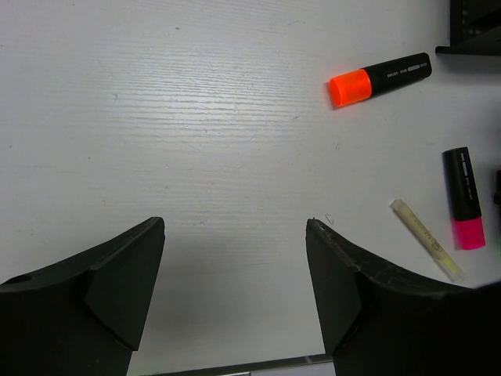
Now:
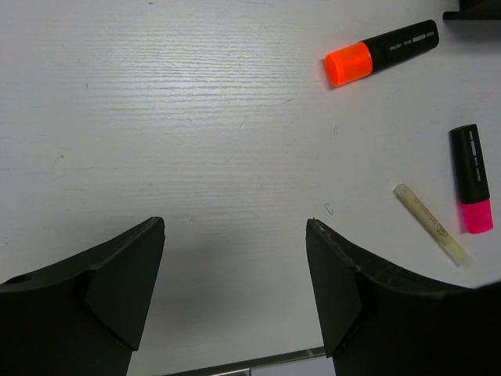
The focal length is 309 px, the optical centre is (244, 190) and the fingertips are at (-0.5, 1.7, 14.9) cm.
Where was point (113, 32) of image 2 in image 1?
[143, 51]
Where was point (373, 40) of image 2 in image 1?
[372, 67]
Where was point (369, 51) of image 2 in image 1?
[368, 77]
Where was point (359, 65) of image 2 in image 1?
[360, 89]
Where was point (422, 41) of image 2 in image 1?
[416, 71]
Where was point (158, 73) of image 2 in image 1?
[180, 88]
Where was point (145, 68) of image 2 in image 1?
[169, 83]
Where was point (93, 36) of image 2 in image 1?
[126, 54]
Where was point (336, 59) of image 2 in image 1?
[339, 82]
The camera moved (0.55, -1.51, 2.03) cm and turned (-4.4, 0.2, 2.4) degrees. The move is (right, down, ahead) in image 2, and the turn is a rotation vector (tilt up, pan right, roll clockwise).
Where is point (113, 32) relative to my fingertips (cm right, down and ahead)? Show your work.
Match in image 1: (143, 51)
Lens distortion: small
Corrected for the turn = (143, 51) rotated by (4.4, -0.2, -2.4) degrees = (131, 26)
Parallax in x = 131 − 113 = 18 px
Pixels from centre = 131 − 244 = -113 px
Depth = (focal length × move right − pixels from centre × move ahead) ÷ parallax = (309 × 0.55 − (-113) × 2.03) ÷ 18 = (169.95 − (-229.39)) ÷ 18 = 399.34 ÷ 18 = 22.2 cm
Right of the camera ≈ -9.5 cm
Down from the camera ≈ -11.6 cm
Offset = (right, down, depth) − fingertips = (-9.5, -11.6, 22.2) − (-0.5, 1.7, 14.9) = (-9.0, -13.3, 7.3) cm
Would closing now pinch that exact spot? no
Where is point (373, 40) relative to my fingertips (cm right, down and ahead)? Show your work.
Match in image 1: (372, 67)
Lens distortion: small
Corrected for the turn = (372, 67) rotated by (4.4, -0.2, -2.4) degrees = (369, 33)
Parallax in y = 33 − 40 = -7 px, too small to triangulate
Depth by eye ≈ 24.5 cm
Right of the camera ≈ 10.3 cm
Down from the camera ≈ -12.1 cm
Offset = (right, down, depth) − fingertips = (10.3, -12.1, 24.5) − (-0.5, 1.7, 14.9) = (10.8, -13.8, 9.6) cm
Would closing now pinch that exact spot? no
